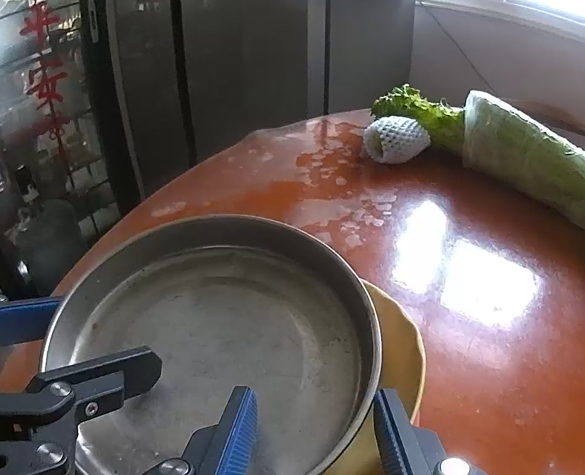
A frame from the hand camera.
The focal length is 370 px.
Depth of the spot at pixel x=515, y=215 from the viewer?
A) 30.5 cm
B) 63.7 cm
A
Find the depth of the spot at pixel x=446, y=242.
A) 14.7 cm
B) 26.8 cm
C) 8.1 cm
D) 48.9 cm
B
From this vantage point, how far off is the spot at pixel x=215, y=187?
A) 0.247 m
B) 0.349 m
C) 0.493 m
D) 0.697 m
B
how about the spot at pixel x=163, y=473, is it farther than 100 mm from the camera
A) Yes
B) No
B
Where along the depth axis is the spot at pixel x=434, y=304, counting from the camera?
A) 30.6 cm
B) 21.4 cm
B
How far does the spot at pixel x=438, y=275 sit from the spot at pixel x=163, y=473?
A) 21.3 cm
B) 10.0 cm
A
